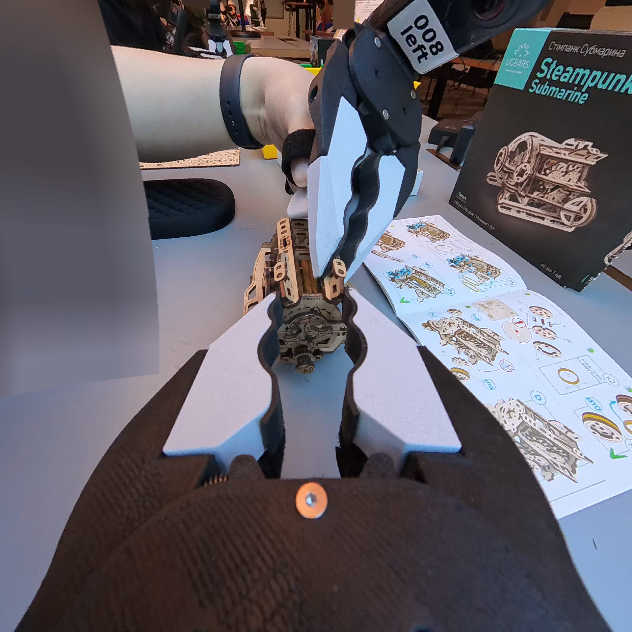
Input: Find the distance between point x=13, y=553 and the camera. In inches, please. Round it.
Output: Around 5 inches
Input: Where along the depth axis is point x=255, y=373, counting from the camera? In inches, please. Round it.
Output: Around 3 inches
Input: What's the z-distance of point x=524, y=204 from the camera? In inches, please. Round it.
Output: Around 11 inches
Input: Can you measure point x=13, y=553 to point x=541, y=123? In inches, please. Round it.
Output: Around 19 inches
Input: Work out how far point x=524, y=204 is from point x=255, y=373. In inches, please. Round it.
Output: Around 13 inches
Input: Between point x=535, y=240 and point x=425, y=223, which is nearer the lens?
Output: Point x=535, y=240
Input: What distance separates point x=541, y=123 from the camera? In inches, please. Round it.
Output: Around 10 inches
